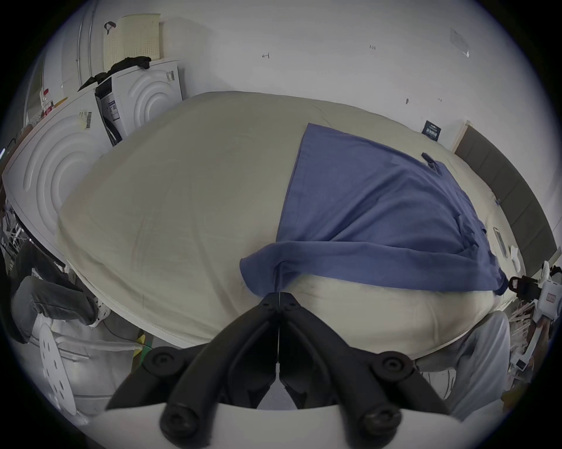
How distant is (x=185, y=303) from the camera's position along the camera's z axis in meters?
0.149

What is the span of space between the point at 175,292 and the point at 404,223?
0.344 meters

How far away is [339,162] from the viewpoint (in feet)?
1.053

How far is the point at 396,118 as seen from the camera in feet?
2.684

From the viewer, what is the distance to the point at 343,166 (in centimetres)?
31.2

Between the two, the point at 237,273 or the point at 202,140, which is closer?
the point at 237,273

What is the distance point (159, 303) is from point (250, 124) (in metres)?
0.477

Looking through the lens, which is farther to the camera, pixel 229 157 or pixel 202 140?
pixel 202 140

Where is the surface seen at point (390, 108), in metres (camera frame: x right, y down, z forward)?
(0.738, -0.792, 0.784)

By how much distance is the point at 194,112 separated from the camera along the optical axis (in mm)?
522

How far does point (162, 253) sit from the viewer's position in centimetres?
18.1

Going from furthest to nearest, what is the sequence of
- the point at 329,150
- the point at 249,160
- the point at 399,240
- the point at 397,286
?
the point at 329,150
the point at 249,160
the point at 399,240
the point at 397,286

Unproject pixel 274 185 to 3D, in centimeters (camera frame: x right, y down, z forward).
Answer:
(-1.1, -6.5, 26.4)

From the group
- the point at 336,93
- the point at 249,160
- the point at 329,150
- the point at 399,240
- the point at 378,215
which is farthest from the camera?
the point at 336,93

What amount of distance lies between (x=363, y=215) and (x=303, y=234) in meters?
0.100

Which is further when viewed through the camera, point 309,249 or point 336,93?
point 336,93

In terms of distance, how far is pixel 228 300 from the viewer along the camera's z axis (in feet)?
0.518

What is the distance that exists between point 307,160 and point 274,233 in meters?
0.186

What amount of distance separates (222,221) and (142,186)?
0.715 ft

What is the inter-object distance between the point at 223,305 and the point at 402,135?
916mm

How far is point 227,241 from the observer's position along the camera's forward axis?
199mm

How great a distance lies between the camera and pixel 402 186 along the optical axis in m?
0.291

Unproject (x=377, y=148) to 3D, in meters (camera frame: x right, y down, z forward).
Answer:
(0.271, -0.216, 0.386)
